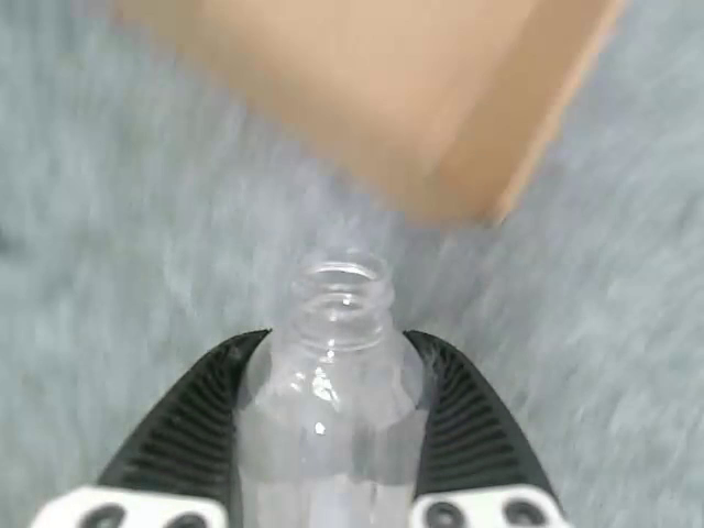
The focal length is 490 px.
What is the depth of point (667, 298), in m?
0.251
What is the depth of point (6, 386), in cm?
16.0
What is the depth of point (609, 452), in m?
0.234
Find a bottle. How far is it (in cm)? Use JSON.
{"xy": [331, 415], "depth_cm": 11.3}
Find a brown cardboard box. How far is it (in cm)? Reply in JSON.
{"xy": [436, 98], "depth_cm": 21.0}
